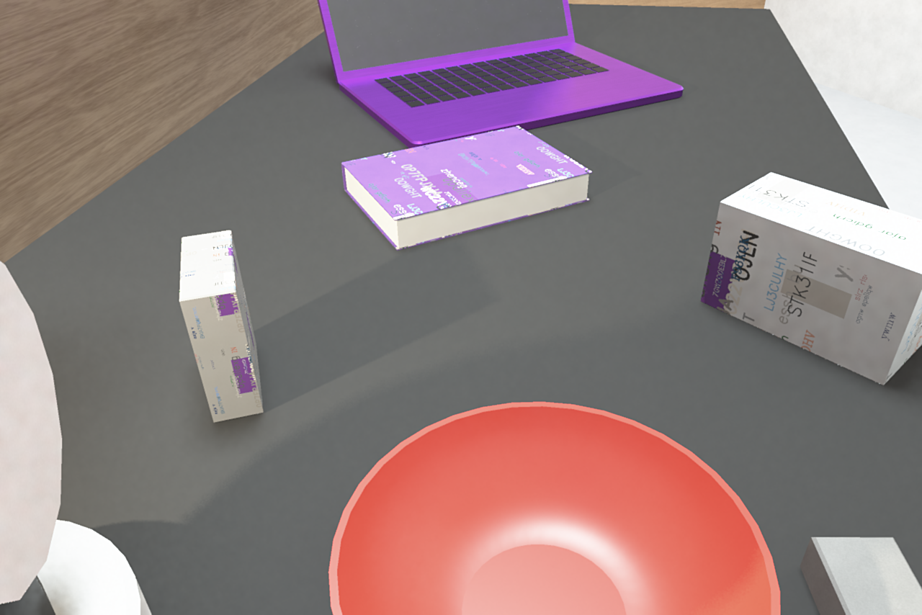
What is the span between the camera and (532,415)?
352mm

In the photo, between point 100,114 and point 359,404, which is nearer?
point 359,404

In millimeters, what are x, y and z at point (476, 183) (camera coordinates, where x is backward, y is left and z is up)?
(-602, -13, 101)

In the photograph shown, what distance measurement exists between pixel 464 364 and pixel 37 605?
0.834ft

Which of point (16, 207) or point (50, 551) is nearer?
point (50, 551)

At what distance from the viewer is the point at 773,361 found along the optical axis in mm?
448

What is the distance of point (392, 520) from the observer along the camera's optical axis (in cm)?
32.2

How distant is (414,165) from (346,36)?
13.02 inches

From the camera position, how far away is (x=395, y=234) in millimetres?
567

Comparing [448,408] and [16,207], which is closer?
[448,408]

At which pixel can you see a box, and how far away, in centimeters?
[220, 325], 37.9 centimeters

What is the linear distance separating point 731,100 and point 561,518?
2.126 ft

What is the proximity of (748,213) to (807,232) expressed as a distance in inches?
1.47

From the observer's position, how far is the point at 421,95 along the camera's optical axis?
0.830 metres

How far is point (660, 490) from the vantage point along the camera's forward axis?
33.1 centimetres

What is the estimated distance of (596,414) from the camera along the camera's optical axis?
0.346 meters

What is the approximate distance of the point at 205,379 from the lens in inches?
15.53

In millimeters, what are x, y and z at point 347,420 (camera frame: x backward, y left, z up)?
(-412, 64, -63)
